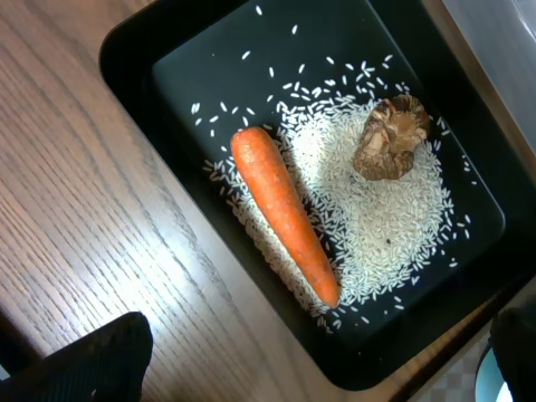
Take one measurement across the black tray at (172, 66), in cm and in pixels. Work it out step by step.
True span ≈ 19.3 cm
Opposite edges: (215, 227), (454, 58)
Span in the image = √((454 - 215)² + (227 - 58)²) = 293 px
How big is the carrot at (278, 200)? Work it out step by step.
True span ≈ 13.2 cm
Opposite edges: (243, 131), (331, 306)
Span in the image = √((331 - 243)² + (306 - 131)²) = 196 px
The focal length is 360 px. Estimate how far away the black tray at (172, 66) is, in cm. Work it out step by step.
Distance = focal length × true span / span in the image = 360 × 19.3 / 293 = 23.7 cm
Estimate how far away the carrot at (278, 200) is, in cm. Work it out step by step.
Distance = focal length × true span / span in the image = 360 × 13.2 / 196 = 24.2 cm
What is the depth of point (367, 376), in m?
0.243
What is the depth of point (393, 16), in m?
0.252
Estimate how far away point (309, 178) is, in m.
0.258
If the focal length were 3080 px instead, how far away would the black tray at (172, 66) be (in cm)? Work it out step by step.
Distance = focal length × true span / span in the image = 3080 × 19.3 / 293 = 202.9 cm
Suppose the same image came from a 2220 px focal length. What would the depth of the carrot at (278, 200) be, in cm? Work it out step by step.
Distance = focal length × true span / span in the image = 2220 × 13.2 / 196 = 149.5 cm
